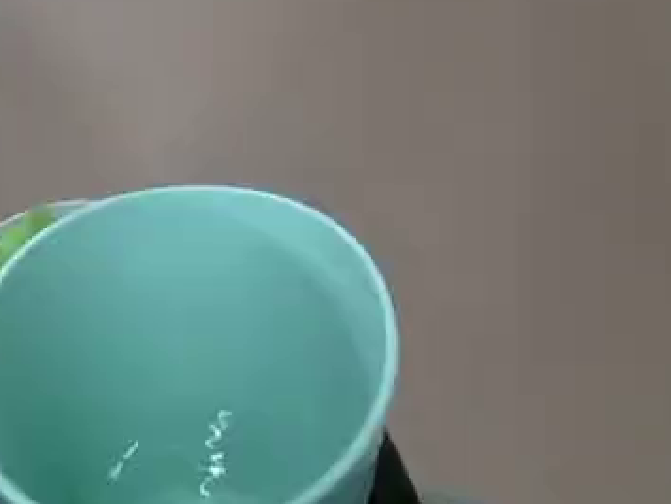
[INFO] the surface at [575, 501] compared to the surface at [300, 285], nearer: The surface at [300, 285].
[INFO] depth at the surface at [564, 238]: 326 mm.
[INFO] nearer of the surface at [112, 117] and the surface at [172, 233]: The surface at [172, 233].
